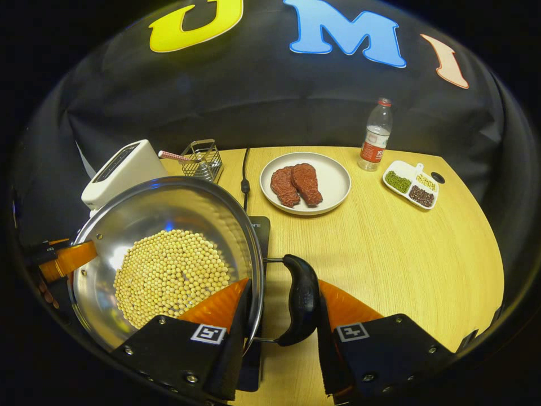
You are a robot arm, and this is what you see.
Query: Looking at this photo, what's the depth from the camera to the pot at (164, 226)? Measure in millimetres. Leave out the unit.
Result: 216
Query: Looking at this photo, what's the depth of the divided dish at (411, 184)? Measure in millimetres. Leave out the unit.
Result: 356
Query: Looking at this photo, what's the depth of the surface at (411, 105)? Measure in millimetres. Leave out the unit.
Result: 354
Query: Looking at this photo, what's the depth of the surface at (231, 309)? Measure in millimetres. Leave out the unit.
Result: 84
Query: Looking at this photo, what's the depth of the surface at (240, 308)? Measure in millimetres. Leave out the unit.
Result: 86
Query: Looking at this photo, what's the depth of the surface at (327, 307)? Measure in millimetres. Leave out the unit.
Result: 83
